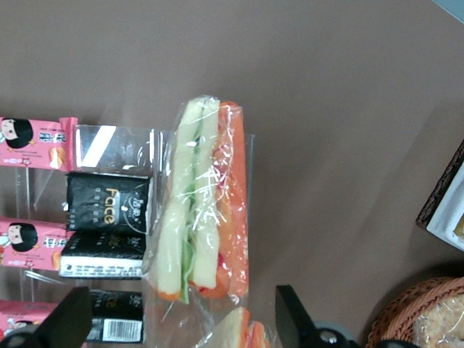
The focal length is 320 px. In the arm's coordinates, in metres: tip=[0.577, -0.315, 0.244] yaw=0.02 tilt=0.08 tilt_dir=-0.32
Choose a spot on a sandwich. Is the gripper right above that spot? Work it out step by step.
Sandwich: at (200, 251)
Where the gripper would land: (185, 251)
Error right in the picture ≈ 0.010 m
Error up in the picture ≈ 0.000 m
Picture right, in the arm's axes = (cos(yaw), sin(yaw)) = (cos(0.02), sin(0.02)) = (1.000, 0.020)
Picture up, in the arm's axes = (-sin(yaw), cos(yaw)) = (-0.020, 1.000)
Move = error right * picture right + error up * picture up = 0.010 * (1.000, 0.020) + 0.000 * (-0.020, 1.000) = (0.010, 0.000) m
Target = tip + move = (0.577, -0.315) + (0.010, 0.000) = (0.587, -0.315) m
Distance to move = sqrt(0.010^2 + 0.000^2) = 0.010 m
Lined up (within 0.02 m)? 0.010 < 0.02, so yes
